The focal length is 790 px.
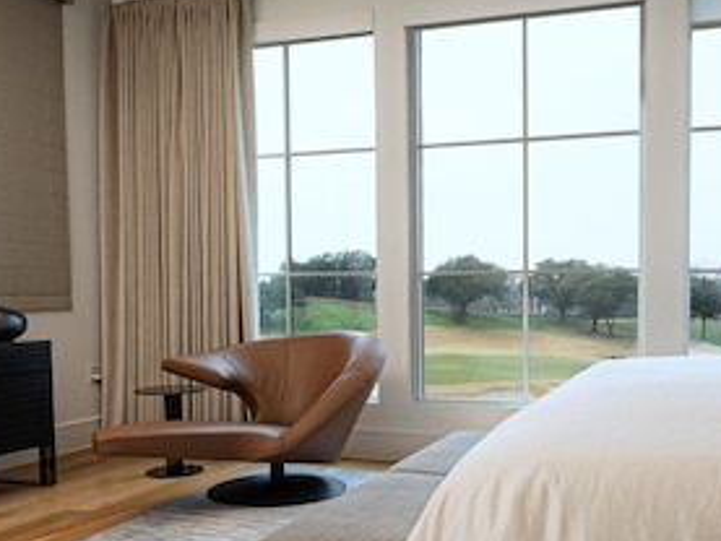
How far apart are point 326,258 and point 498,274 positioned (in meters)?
1.18

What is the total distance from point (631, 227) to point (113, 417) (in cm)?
349

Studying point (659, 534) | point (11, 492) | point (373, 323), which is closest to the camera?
point (659, 534)

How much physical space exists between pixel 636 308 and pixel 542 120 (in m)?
1.25

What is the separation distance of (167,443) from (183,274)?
66.6 inches

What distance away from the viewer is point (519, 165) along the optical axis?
474cm

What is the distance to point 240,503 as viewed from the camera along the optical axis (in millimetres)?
3727

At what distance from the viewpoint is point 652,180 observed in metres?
4.25

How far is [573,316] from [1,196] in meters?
3.82

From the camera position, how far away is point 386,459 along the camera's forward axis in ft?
15.6

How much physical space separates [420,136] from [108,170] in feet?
6.91

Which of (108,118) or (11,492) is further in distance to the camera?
(108,118)

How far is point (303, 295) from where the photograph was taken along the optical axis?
208 inches

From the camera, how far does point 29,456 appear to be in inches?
189

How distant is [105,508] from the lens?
148 inches

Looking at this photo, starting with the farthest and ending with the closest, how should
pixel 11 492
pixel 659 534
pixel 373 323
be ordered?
pixel 373 323
pixel 11 492
pixel 659 534

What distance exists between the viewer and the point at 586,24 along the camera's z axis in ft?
15.9

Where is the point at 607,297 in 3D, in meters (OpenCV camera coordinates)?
(1.86, 0.21, 5.76)

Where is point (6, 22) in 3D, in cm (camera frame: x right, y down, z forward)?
(-201, -140, 485)

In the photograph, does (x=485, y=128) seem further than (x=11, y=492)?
Yes

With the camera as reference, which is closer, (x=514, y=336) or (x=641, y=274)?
(x=641, y=274)

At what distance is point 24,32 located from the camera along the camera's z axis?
4.96 meters

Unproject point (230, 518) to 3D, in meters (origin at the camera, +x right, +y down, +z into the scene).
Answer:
(-0.57, 1.11, 3.49)
